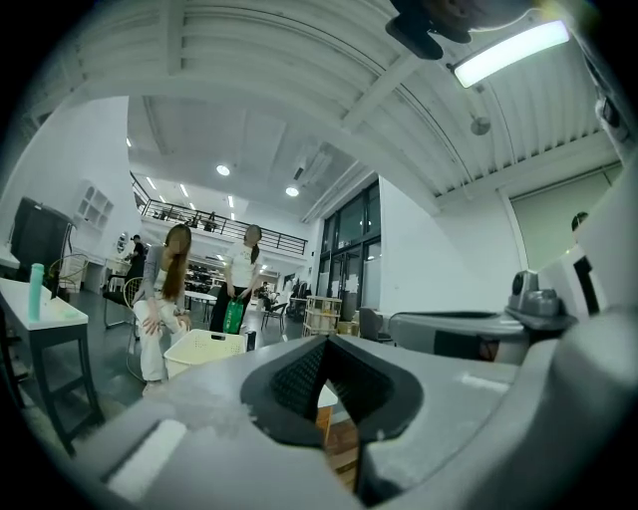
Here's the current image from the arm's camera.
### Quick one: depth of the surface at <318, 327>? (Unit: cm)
258.6 centimetres

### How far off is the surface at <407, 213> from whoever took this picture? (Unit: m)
2.615 metres

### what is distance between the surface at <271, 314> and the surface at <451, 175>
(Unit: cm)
412.9 centimetres

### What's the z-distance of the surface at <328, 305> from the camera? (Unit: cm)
272.2 centimetres

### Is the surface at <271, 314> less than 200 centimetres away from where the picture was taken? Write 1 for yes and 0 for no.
0

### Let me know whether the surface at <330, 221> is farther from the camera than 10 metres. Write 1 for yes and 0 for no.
0

